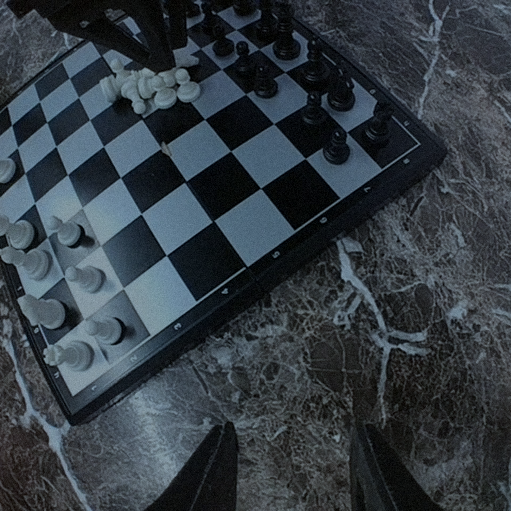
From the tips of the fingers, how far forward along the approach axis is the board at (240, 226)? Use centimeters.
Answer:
About 12.3 centimetres
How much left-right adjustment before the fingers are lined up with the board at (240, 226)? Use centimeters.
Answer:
Left 2.9 centimetres
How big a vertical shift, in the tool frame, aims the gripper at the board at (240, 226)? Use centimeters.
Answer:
Up 1.7 centimetres
